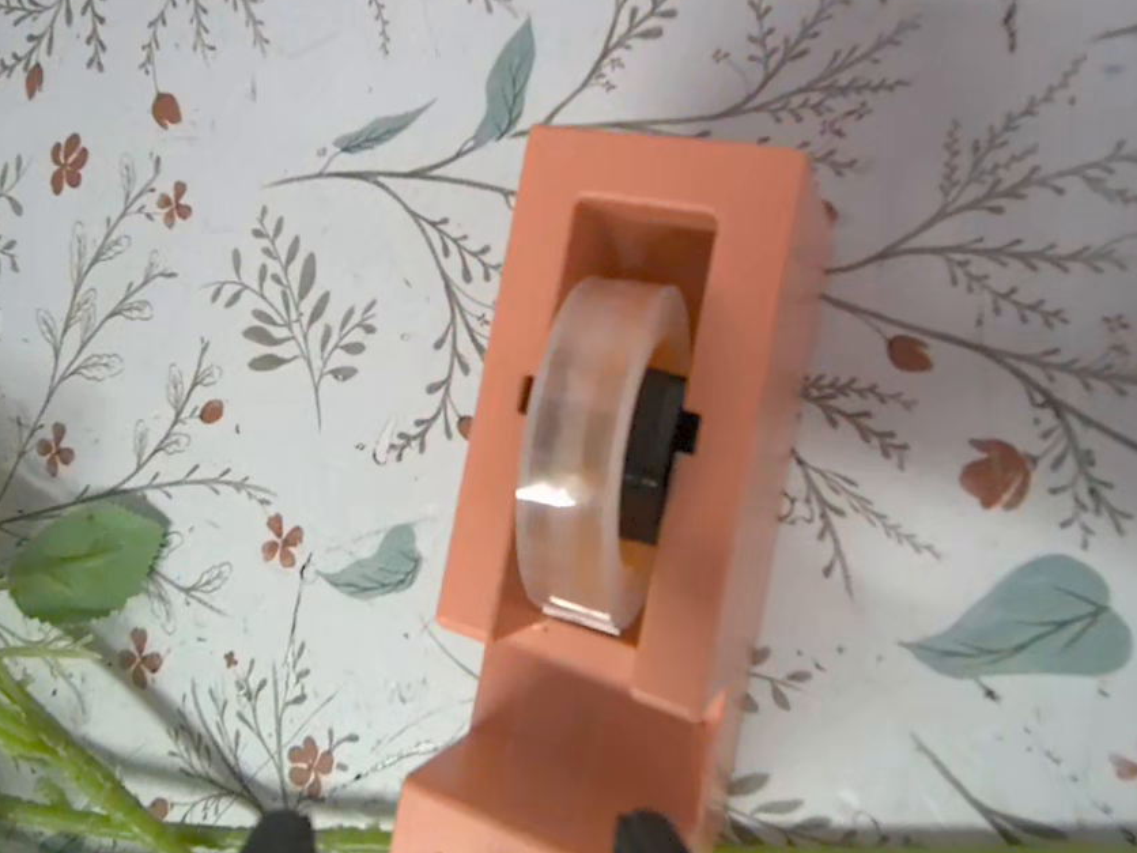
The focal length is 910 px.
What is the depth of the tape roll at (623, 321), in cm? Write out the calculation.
Physical size ≈ 4.8 cm
Edge pixels: (565, 619), (627, 280)
Size in the image = sqrt((627 - 565)^2 + (619 - 280)^2) = 345 px
Depth = focal length * physical size / size in the image = 910 * 4.8 / 345 = 12.7 cm
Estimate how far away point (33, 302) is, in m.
0.28
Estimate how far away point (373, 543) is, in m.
0.22
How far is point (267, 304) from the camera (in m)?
0.24
